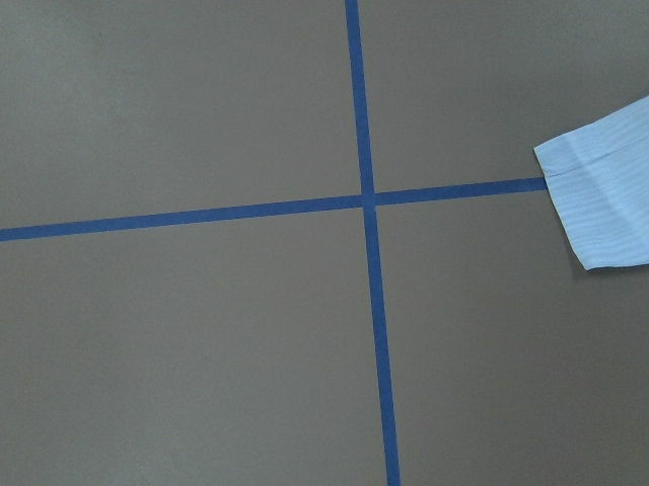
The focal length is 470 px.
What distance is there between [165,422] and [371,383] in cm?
16.6

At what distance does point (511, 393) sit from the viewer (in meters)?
0.353

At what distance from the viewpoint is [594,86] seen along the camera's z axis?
35.7cm

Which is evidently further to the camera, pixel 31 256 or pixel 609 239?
pixel 31 256

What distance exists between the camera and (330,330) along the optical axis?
0.366 m

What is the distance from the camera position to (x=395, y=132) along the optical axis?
0.368 m

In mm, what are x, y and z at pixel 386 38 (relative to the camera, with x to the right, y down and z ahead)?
(49, -163, 372)

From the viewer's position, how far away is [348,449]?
361 mm

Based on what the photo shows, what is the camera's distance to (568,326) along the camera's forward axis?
352 mm

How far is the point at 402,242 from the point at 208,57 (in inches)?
8.53

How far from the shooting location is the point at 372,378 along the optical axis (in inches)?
14.24

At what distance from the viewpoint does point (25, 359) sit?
0.385 m

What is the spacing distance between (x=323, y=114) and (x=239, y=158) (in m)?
0.075

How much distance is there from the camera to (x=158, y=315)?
0.378 m

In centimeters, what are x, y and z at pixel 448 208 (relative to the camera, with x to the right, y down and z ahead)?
(9.5, -2.9, 36.2)

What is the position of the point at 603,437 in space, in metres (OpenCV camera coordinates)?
(0.206, 0.142, 0.346)

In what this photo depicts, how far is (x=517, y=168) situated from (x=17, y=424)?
17.64 inches

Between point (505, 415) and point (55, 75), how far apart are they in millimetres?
453

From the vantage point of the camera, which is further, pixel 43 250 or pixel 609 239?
pixel 43 250

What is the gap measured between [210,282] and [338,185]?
0.127 metres
